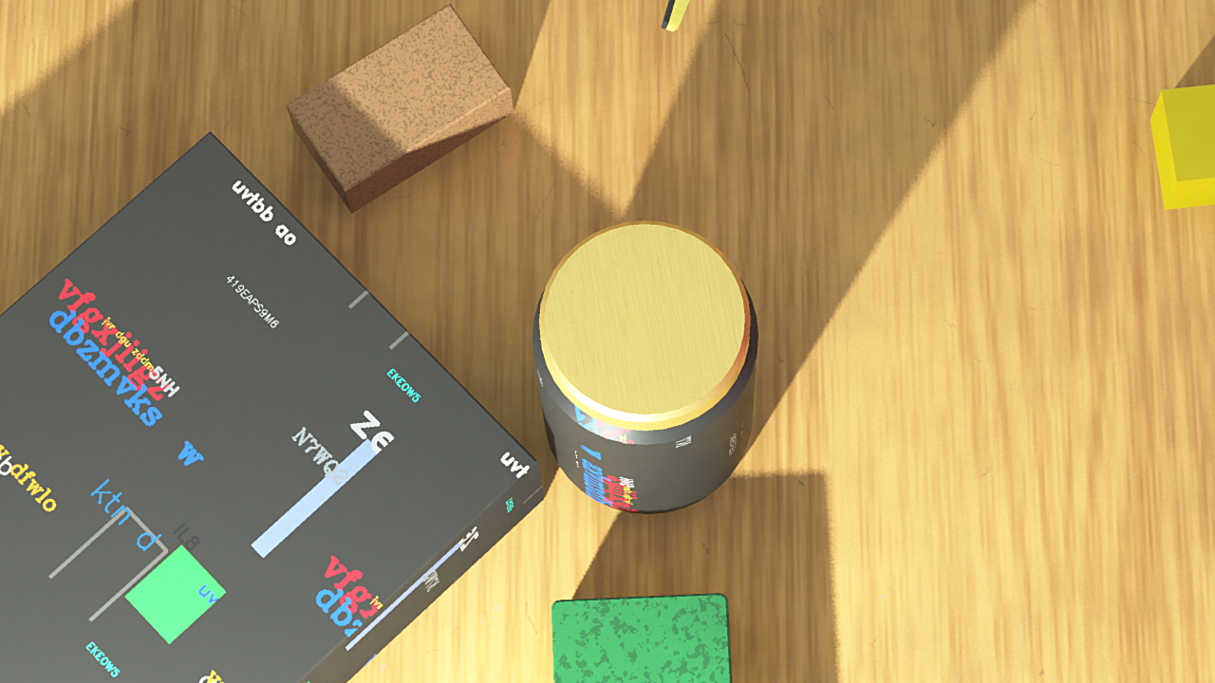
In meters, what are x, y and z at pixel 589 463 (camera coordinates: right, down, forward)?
(-0.006, 0.045, 1.179)

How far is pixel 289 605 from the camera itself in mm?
1168

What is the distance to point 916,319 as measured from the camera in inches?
49.38

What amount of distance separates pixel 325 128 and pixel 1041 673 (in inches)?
13.61

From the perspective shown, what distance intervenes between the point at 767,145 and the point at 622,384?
193mm

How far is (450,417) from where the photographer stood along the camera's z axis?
3.895ft

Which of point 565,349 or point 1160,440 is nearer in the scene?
point 565,349

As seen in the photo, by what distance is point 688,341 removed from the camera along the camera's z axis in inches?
44.16

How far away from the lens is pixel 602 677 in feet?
3.85

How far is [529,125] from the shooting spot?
1282 millimetres

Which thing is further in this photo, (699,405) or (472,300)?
(472,300)

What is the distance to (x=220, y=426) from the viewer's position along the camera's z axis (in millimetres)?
1188

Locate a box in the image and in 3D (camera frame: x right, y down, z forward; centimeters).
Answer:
(401,108), at (-8.0, -9.1, 125.6)

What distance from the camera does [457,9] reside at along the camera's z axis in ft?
4.26

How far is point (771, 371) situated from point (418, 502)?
0.518 ft

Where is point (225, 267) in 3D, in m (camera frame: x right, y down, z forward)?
(-0.143, -0.028, 1.207)

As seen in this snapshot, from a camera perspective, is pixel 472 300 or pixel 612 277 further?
pixel 472 300

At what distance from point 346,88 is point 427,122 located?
3.5cm
